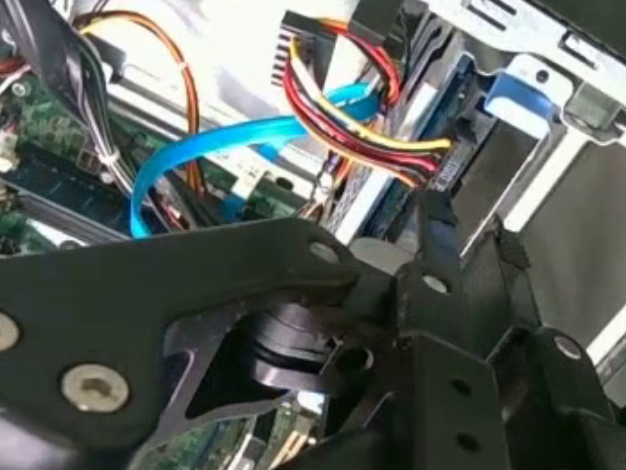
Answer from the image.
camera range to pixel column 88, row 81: 272 mm
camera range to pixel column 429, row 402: 83 mm
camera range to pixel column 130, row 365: 76 mm
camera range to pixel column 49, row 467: 66 mm
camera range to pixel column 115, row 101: 358 mm
